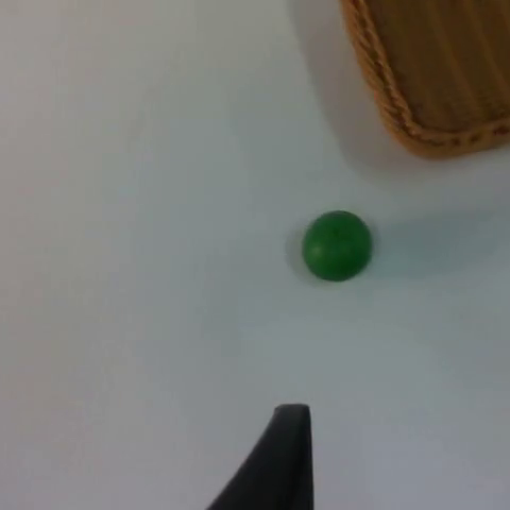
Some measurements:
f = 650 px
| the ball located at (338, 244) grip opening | 4.2 cm |
